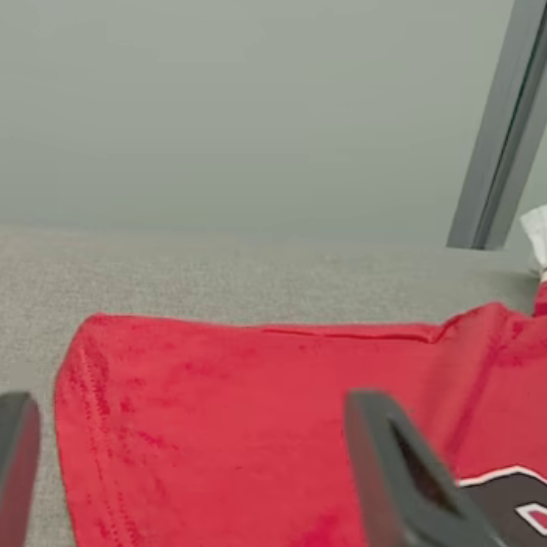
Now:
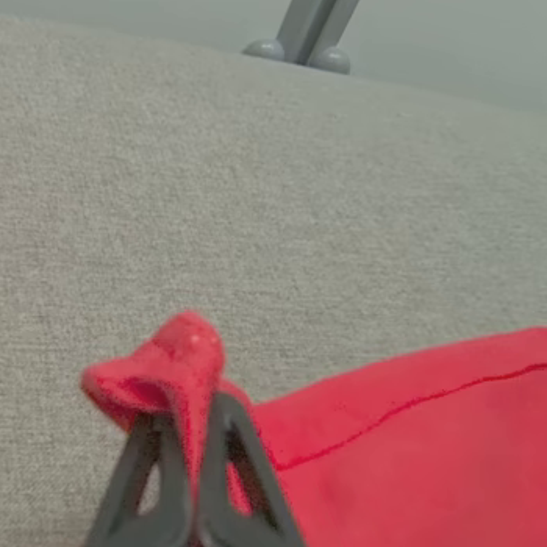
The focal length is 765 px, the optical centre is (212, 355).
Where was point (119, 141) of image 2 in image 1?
[296, 294]
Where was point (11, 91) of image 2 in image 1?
[219, 271]
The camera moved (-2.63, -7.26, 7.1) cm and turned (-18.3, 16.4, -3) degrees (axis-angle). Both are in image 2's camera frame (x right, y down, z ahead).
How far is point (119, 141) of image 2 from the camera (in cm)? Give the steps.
In image 1: (296, 294)
Lens distortion: small
Corrected for the turn = (296, 294) rotated by (18.3, -16.4, 3) degrees = (82, 28)
Parallax in y = 28 - 141 = -113 px
Pixels from centre = 28 - 355 = -327 px
Depth = (focal length * move down - pixels from centre * move ahead) / parallax = (765 * (-7.26) - (-327) * 7.1) / (-113) = (-5553.9 - (-2321.7)) / (-113) = -3232.2 / (-113) = 28.6 cm
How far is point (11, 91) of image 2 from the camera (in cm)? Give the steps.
In image 1: (219, 271)
Lens distortion: small
Corrected for the turn = (219, 271) rotated by (18.3, -16.4, 3) degrees = (-6, -11)
Parallax in y = -11 - 91 = -102 px
Pixels from centre = -11 - 355 = -366 px
Depth = (focal length * move down - pixels from centre * move ahead) / parallax = (765 * (-7.26) - (-366) * 7.1) / (-102) = (-5553.9 - (-2598.6)) / (-102) = -2955.3 / (-102) = 29.0 cm
